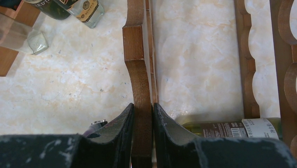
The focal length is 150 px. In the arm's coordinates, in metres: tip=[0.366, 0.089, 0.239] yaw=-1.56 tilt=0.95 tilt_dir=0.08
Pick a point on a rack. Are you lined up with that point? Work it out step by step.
Rack: at (134, 45)
Spot straight below the gripper: (144, 105)
Offset right in the picture ≈ -0.003 m
Offset up in the picture ≈ 0.046 m
Picture right, in the arm's axes = (cos(yaw), sin(yaw)) = (cos(-1.56), sin(-1.56)) = (0.011, -1.000)
Picture up, in the arm's axes = (-sin(yaw), cos(yaw)) = (1.000, 0.011)
Move = offset right × picture right + offset up × picture up = -0.003 × (0.011, -1.000) + 0.046 × (1.000, 0.011) = (0.046, 0.004) m
Target = tip + move = (0.366, 0.089) + (0.046, 0.004) = (0.412, 0.093) m
Distance to move = √(0.046² + 0.004²) = 0.046 m
Lined up (within 0.02 m)? 0.046 ≥ 0.02, so no
